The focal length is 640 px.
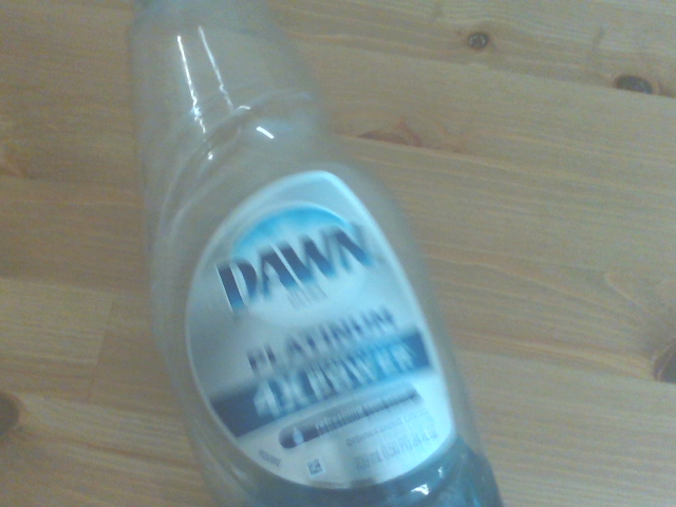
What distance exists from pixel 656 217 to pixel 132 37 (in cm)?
26.6

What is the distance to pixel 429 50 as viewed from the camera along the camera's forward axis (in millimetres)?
323

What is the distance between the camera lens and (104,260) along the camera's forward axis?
0.949 feet

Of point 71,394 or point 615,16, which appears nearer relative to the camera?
point 71,394

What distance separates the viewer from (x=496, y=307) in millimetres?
290

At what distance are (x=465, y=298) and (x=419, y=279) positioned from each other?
2.3 cm

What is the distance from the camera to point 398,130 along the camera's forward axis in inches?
12.25

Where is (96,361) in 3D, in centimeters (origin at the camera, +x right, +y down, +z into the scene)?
(-10.3, 4.3, 27.7)

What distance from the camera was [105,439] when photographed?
26.9 cm

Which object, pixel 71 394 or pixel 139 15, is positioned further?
pixel 139 15

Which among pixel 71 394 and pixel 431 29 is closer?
pixel 71 394

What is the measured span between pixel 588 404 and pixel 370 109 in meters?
0.169

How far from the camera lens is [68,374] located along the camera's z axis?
276 millimetres

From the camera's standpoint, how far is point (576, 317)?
0.290 meters

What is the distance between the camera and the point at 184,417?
0.860 feet

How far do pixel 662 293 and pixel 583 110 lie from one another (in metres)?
0.096

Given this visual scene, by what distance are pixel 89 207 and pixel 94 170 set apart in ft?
0.060

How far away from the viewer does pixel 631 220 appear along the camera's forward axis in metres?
0.303

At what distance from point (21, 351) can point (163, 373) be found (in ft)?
0.202

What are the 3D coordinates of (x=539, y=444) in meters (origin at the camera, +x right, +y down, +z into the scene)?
(0.087, 0.078, 0.275)

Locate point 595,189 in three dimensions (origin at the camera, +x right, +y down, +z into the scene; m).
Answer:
(0.124, -0.034, 0.306)
